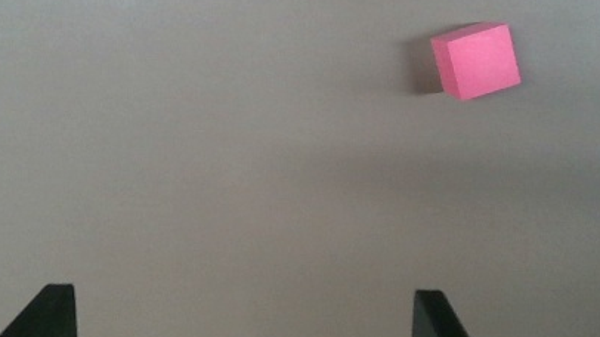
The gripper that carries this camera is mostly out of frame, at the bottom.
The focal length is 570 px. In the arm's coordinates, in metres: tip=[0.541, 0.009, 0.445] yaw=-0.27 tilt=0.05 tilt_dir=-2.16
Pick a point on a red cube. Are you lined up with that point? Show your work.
Red cube: pixel (475, 61)
Where the gripper would land: (277, 107)
Offset right in the image ≈ 0.190 m
Offset up in the image ≈ 0.049 m
Image right, in the arm's axes = (cos(yaw), sin(yaw)) = (cos(-0.27), sin(-0.27)) = (0.964, -0.267)
Image up, in the arm's axes = (-sin(yaw), cos(yaw)) = (0.267, 0.964)
Move = offset right × image right + offset up × image up = 0.190 × (0.964, -0.267) + 0.049 × (0.267, 0.964) = (0.196, -0.003) m
Target = tip + move = (0.541, 0.009) + (0.196, -0.003) = (0.737, 0.006) m
Length of the move = √(0.196² + (-0.003)²) = 0.196 m
Lined up (within 0.02 m)? 0.196 ≥ 0.02, so no
